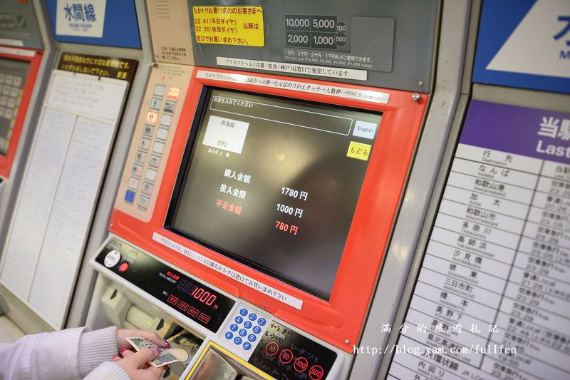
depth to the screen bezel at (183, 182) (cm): 97.7
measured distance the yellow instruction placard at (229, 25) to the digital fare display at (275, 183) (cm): 26.2
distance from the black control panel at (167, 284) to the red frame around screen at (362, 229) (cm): 33.7
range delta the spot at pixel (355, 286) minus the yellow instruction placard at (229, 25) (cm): -12.7
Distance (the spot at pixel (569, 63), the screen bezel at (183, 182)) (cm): 60.4
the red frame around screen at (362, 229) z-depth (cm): 79.3
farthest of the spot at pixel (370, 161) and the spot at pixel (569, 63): spot at pixel (370, 161)
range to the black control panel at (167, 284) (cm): 92.3
